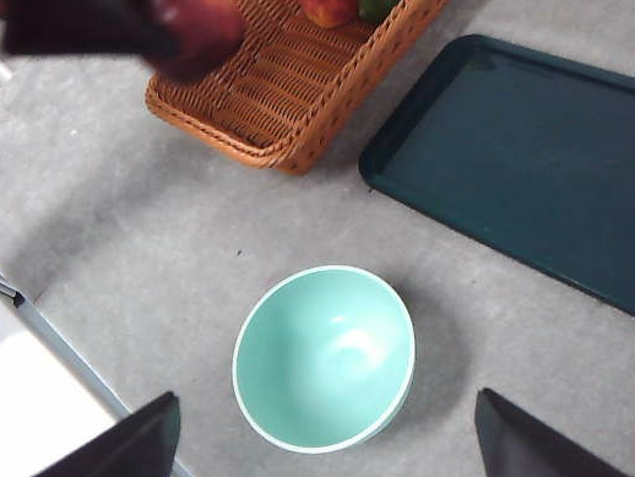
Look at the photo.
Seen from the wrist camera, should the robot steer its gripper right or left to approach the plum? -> Left.
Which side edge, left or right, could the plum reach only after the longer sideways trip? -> Right.
